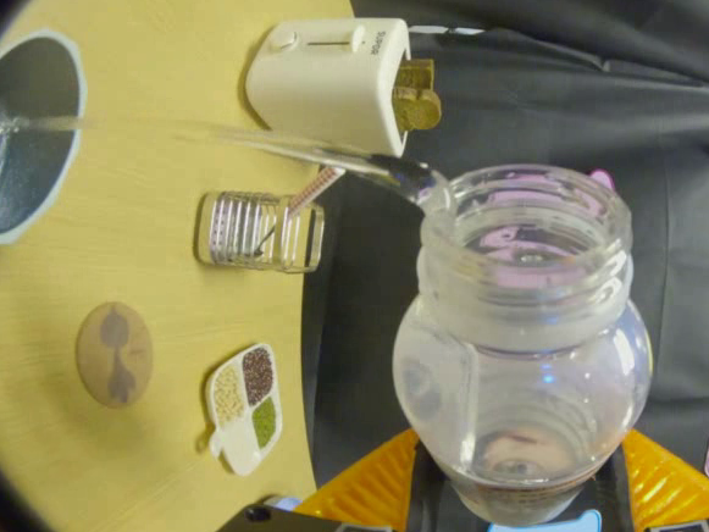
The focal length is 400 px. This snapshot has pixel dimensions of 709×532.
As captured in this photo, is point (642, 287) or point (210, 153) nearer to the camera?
point (210, 153)

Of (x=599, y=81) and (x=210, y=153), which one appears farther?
(x=599, y=81)

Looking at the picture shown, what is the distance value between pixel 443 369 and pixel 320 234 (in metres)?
0.382

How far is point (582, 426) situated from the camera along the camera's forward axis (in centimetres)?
7.1

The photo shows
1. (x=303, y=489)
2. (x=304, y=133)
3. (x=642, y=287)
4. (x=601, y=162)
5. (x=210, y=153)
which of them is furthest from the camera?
(x=601, y=162)

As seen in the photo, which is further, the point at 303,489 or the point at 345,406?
the point at 345,406

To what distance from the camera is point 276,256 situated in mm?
364

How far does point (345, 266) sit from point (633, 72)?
0.901m

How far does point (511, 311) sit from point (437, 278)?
0.016 metres

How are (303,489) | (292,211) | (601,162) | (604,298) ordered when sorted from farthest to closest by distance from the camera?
(601,162)
(303,489)
(292,211)
(604,298)

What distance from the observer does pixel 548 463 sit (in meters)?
0.075

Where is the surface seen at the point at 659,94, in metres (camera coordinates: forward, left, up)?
(0.716, -0.721, 0.536)

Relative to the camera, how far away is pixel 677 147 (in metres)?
0.695

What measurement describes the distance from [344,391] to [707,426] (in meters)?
0.800

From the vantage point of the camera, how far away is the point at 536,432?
0.074m

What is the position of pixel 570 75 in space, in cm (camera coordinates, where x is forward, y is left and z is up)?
(78.6, -48.1, 56.2)

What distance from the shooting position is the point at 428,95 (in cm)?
44.6

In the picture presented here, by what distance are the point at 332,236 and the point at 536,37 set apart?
72.0 cm

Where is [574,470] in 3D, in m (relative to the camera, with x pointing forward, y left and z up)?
(0.074, -0.047, -0.058)

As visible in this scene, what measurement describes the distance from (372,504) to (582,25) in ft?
3.310

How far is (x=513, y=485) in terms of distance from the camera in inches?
3.15

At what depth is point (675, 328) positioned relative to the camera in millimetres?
615

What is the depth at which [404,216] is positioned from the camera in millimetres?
828
